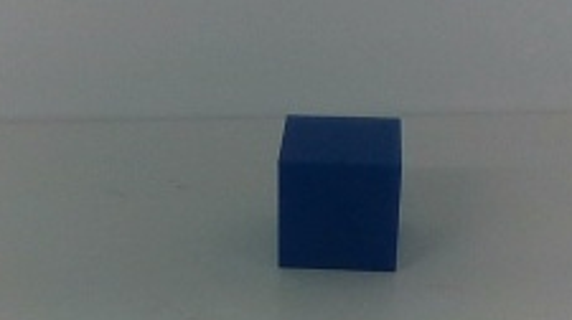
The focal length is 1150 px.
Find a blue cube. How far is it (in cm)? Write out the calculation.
Pixel: (336, 191)
Edge pixels: (337, 270), (342, 118)
Size in the image = sqrt((342 - 337)^2 + (270 - 118)^2) = 152 px
Real size ≈ 6.7 cm
Distance = focal length * real size / size in the image = 1150 * 6.7 / 152 = 50.7 cm
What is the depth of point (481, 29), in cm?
62.6
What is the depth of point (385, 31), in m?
0.627
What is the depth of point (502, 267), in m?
0.491
